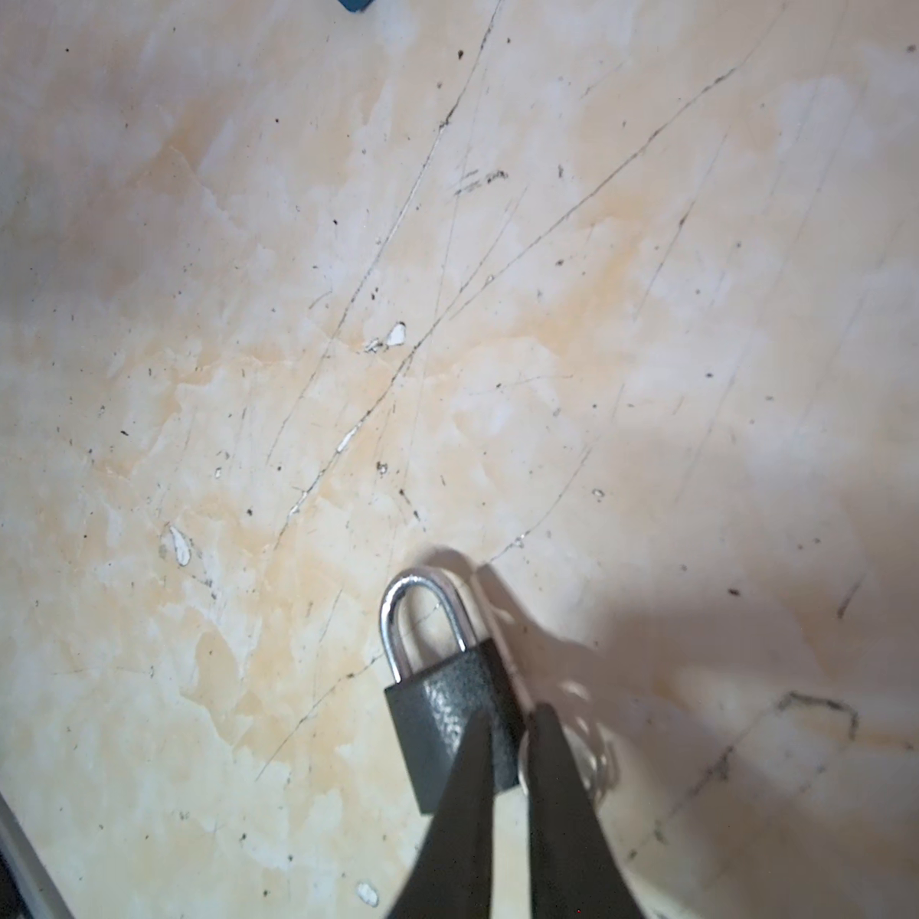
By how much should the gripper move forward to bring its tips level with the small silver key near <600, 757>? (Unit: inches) 0.4 in or so.
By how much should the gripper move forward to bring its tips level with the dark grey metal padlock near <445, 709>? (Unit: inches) 0.7 in or so.
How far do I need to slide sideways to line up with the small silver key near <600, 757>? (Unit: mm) Should be 22 mm right.
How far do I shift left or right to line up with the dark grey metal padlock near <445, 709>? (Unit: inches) 0.5 in left to line up with the dark grey metal padlock near <445, 709>.
